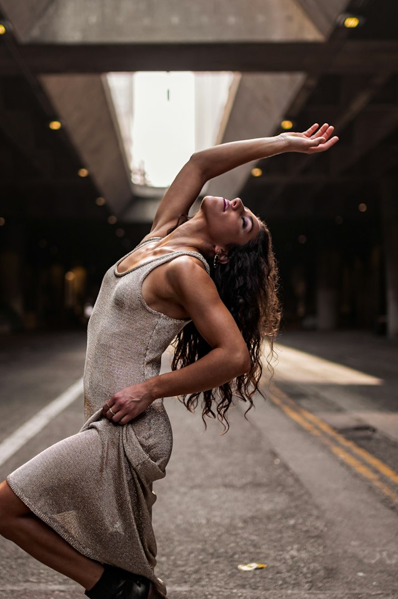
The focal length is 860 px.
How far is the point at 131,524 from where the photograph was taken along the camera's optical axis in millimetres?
2858

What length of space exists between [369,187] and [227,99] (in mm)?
16429

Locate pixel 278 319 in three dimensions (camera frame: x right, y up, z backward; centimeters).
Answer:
(31, -8, -335)

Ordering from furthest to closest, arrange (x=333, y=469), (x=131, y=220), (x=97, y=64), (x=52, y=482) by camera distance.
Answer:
(x=131, y=220) > (x=97, y=64) > (x=333, y=469) > (x=52, y=482)

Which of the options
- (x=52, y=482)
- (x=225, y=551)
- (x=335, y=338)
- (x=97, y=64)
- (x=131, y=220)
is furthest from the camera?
(x=131, y=220)

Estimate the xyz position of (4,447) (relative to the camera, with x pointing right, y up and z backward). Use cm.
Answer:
(-215, -164, -941)

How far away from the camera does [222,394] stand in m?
3.29

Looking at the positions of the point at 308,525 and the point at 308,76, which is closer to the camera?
the point at 308,525

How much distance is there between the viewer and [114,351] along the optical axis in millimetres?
2924

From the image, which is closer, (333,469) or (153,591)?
(153,591)

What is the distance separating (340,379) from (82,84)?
15.7 m

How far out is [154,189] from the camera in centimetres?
6598

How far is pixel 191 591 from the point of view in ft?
15.6

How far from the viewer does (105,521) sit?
2.82 meters

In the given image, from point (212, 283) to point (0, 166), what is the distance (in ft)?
125

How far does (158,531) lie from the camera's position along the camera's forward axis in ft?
20.0

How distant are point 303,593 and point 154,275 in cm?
262

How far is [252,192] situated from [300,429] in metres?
41.3

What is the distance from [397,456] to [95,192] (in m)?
44.7

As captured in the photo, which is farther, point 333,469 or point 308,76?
point 308,76

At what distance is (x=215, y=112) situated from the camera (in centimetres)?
5144

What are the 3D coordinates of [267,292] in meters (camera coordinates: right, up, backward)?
(0.25, 0.02, -3.19)

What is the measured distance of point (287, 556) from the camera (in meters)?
5.48
